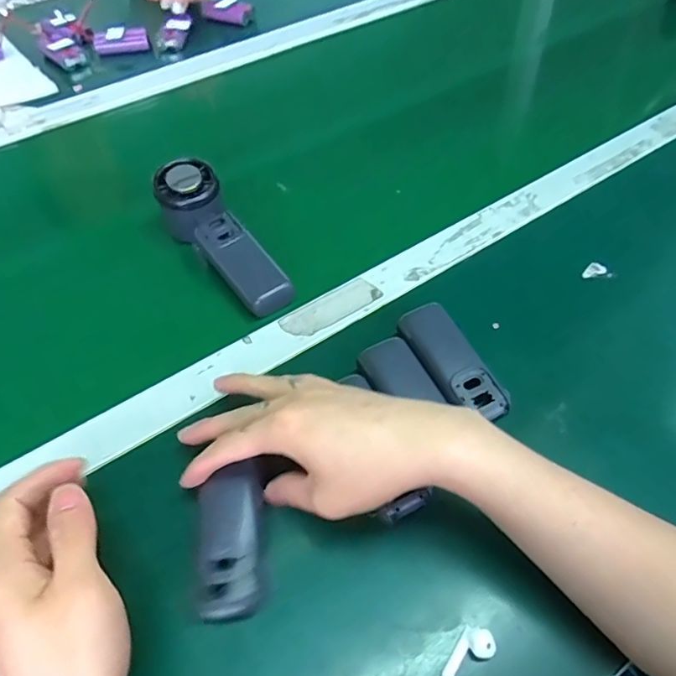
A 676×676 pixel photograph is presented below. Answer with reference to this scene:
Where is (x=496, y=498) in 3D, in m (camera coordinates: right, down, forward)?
(0.084, 0.086, 0.278)

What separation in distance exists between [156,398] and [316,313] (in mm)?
143

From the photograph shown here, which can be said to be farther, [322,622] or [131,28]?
[131,28]

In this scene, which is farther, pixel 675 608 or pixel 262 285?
pixel 262 285

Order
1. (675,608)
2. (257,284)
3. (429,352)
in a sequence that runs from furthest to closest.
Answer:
1. (257,284)
2. (429,352)
3. (675,608)

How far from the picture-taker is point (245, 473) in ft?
1.162

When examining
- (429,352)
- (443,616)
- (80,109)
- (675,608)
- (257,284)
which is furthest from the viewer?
(80,109)

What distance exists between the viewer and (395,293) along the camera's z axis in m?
0.470

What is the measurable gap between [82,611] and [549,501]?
0.772ft

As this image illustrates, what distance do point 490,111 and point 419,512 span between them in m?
0.975

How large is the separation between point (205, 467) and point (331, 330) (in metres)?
0.159

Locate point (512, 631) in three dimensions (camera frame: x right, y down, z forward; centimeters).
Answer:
(10.2, 17.2, 30.1)

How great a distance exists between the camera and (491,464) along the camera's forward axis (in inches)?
10.88

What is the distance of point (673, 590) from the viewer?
0.830 feet

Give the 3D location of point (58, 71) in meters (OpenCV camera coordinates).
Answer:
(-0.350, -0.332, 0.749)

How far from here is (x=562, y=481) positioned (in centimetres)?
28.3

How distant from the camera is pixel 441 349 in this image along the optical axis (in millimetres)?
413

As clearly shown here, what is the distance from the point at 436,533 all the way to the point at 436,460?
0.265 ft

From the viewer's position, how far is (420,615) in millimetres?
310

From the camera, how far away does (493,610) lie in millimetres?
309

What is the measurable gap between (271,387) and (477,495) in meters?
0.151

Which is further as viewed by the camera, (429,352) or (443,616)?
(429,352)

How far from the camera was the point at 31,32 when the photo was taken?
794mm
